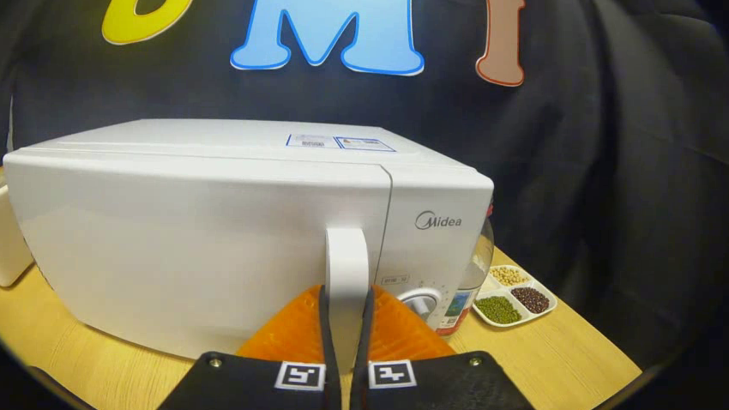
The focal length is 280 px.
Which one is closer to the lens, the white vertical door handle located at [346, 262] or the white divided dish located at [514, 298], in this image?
white vertical door handle

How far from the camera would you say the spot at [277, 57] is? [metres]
0.403

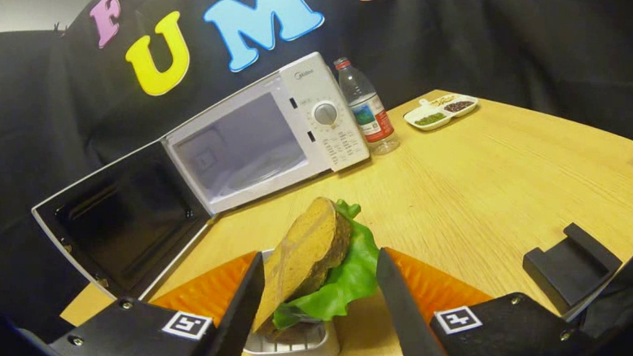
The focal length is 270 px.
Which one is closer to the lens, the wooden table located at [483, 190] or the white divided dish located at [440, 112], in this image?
wooden table

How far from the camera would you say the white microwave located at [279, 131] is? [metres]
0.524

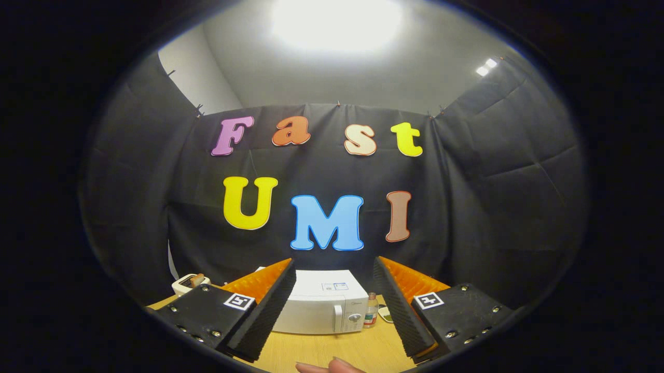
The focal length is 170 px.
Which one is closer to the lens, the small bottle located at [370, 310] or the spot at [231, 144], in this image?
small bottle located at [370, 310]

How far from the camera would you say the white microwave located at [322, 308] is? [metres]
0.391

